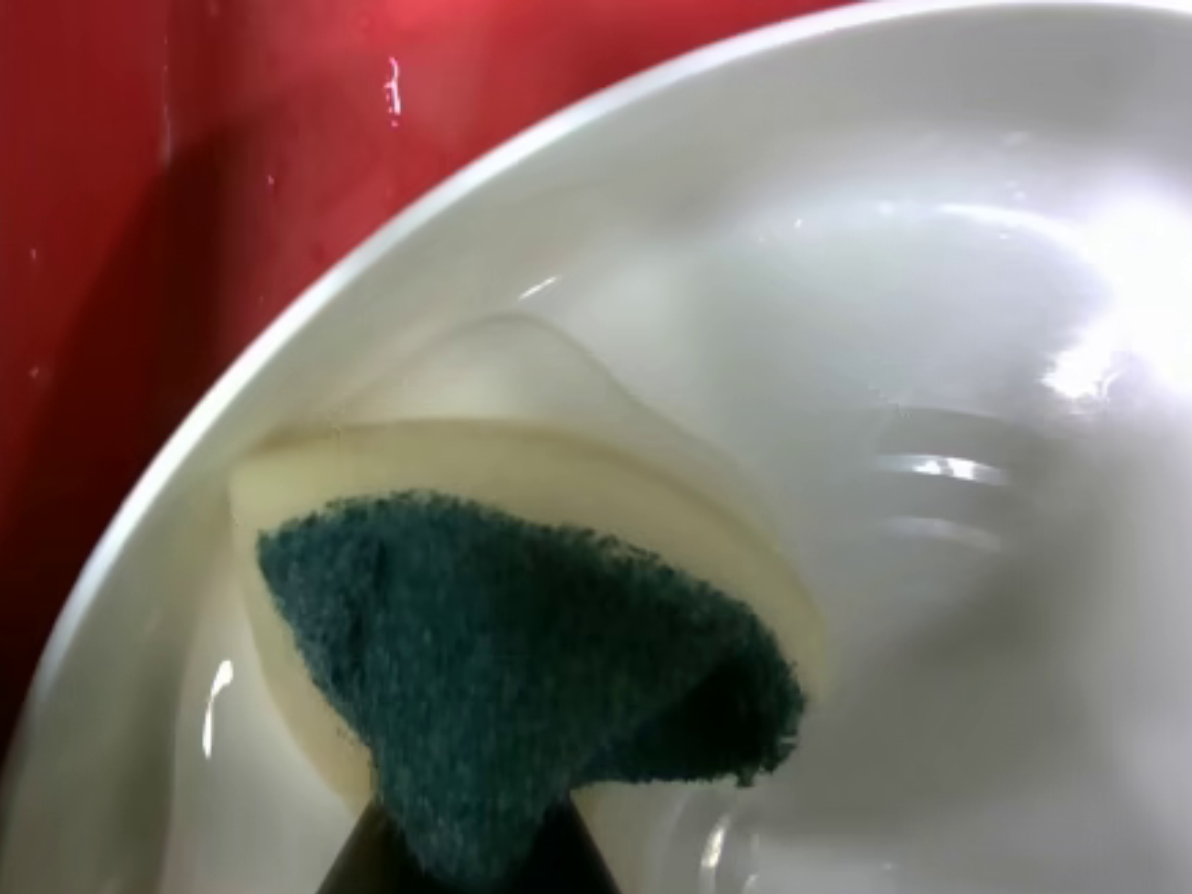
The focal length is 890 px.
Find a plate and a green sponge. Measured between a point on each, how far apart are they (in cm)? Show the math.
Plate: at (941, 297), depth: about 10.4 cm
Green sponge: at (532, 662), depth: about 9.2 cm
Offset in the image plane: about 6.3 cm
Depth offset = 10.4 - 9.2 = 1.2 cm
Distance = sqrt(offset in the image plane^2 + depth offset^2) = sqrt(6.3^2 + 1.2^2) = 6.4 cm
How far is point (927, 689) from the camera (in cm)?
11.8
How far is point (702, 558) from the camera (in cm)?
10.1
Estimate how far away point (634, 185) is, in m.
0.092
